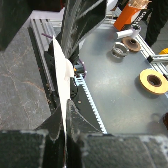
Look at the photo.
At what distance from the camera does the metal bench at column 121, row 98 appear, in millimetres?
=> The depth is 562 mm.
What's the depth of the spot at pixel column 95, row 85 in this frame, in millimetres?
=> That's 557 mm.
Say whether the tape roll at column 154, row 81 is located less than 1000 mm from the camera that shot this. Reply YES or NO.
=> YES.
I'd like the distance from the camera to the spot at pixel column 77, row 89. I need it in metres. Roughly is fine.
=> About 0.51 m.
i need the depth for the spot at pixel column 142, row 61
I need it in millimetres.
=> I'd estimate 739 mm.
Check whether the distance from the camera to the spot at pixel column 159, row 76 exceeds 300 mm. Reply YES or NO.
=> YES.
